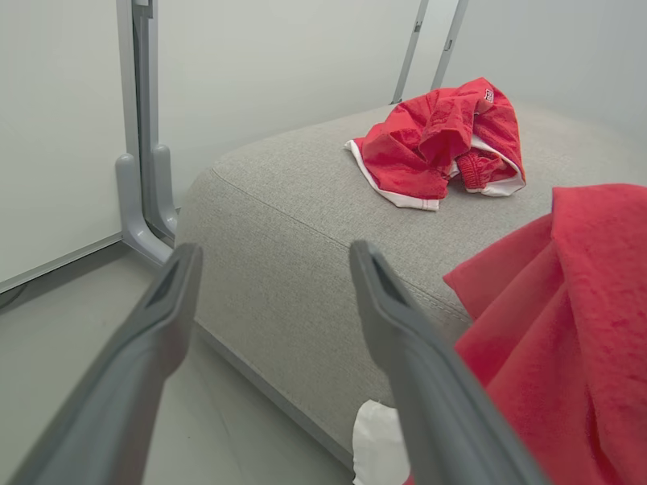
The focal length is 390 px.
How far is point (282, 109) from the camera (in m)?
1.028
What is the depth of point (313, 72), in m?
1.048
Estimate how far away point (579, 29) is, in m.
1.065
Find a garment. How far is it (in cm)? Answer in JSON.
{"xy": [447, 134], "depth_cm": 37.4}
